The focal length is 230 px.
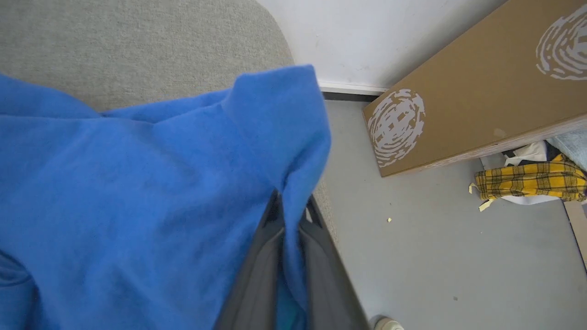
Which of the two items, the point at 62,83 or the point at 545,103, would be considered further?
the point at 545,103

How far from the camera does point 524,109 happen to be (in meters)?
0.432

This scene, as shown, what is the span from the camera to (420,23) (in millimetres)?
490

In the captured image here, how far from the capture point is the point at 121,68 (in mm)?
173

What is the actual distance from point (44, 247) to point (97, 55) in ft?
0.472

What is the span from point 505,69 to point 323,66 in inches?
15.33

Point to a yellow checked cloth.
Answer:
[532,183]

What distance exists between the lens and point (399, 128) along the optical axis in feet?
2.243

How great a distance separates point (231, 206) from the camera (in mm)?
125

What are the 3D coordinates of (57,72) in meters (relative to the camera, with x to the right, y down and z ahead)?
(-0.168, -0.066, 0.153)

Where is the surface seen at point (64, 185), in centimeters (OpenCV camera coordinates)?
(-12.1, 1.2, 11.5)

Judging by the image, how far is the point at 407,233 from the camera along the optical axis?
0.730m

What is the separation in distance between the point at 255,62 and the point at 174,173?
160mm

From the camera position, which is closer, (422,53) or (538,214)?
(422,53)

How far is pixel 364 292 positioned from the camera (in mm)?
624

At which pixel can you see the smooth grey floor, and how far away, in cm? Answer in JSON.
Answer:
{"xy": [436, 257], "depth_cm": 74.5}

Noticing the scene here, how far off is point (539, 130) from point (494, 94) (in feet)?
0.362

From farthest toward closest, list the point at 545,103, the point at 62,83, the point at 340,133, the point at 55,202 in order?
the point at 340,133, the point at 545,103, the point at 62,83, the point at 55,202

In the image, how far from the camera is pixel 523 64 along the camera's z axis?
422 mm
